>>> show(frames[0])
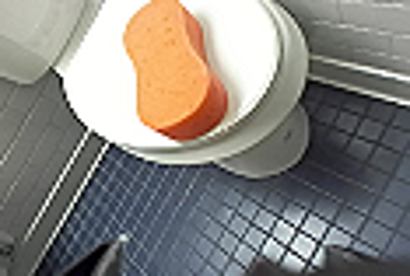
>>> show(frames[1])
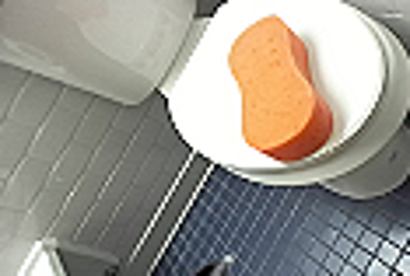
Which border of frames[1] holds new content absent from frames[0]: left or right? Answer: left
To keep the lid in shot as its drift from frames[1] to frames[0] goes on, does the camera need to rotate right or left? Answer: left
